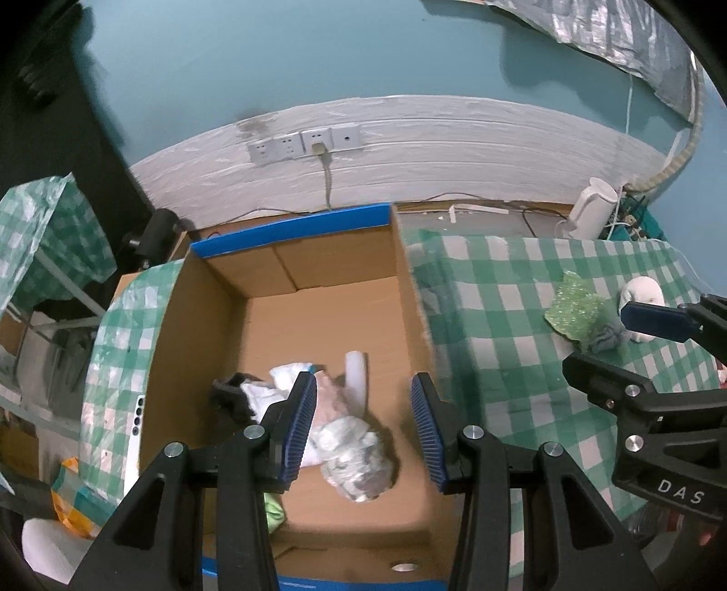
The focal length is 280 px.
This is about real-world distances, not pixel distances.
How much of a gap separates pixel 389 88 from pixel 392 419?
73.0 centimetres

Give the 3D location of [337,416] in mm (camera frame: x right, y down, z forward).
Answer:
(-19, 88, 212)

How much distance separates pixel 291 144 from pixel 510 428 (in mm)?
828

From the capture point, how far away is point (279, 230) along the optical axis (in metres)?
0.257

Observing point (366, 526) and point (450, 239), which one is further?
point (450, 239)

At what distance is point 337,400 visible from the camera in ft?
0.729

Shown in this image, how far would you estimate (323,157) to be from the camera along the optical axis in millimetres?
737

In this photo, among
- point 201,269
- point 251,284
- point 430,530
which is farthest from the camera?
point 251,284

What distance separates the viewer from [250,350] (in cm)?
30.7

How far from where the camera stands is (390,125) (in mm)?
648

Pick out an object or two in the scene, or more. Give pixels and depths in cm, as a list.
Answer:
- open cardboard box (318, 282): 33.0 cm

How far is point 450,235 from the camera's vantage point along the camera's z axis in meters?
0.333

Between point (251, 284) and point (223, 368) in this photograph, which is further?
point (251, 284)

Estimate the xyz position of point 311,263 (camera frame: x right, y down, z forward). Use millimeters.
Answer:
(-55, -47, 302)

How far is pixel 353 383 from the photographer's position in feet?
0.850

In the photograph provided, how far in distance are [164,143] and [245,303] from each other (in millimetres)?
756

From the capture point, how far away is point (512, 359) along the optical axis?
261 mm

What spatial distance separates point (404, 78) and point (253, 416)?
0.764 metres
